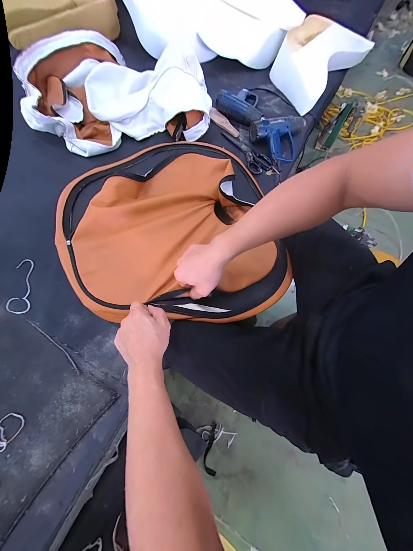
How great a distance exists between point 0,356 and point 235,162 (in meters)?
0.912

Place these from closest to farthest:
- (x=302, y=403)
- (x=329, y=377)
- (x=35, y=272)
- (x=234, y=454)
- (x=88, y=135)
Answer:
1. (x=329, y=377)
2. (x=302, y=403)
3. (x=35, y=272)
4. (x=234, y=454)
5. (x=88, y=135)

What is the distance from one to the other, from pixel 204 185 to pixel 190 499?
1.977ft

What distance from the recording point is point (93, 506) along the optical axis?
2.071 ft

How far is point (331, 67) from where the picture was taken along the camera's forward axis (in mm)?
973

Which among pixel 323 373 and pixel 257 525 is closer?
pixel 323 373

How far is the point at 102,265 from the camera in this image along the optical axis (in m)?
0.430

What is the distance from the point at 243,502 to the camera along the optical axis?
680mm

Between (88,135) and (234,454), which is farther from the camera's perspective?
(88,135)

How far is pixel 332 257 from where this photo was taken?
0.453 m

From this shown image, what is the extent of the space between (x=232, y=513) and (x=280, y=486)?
19.0 cm

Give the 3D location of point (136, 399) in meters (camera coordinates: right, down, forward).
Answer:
(-0.098, 0.174, 0.273)

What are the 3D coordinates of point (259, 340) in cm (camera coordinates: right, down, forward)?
(11.4, 13.9, 41.4)

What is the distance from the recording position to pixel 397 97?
1421 millimetres

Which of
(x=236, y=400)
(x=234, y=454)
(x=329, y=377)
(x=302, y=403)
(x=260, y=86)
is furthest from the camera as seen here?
(x=260, y=86)

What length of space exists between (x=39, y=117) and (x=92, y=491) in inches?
52.59

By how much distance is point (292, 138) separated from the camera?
0.826m

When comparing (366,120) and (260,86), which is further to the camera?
(366,120)

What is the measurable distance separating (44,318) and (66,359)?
0.148 metres

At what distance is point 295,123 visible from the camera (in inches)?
31.81

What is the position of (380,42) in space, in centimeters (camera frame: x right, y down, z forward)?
(143.5, -192.2, 159.9)

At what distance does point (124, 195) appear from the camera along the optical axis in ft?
1.644

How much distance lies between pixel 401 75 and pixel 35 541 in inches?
119.58
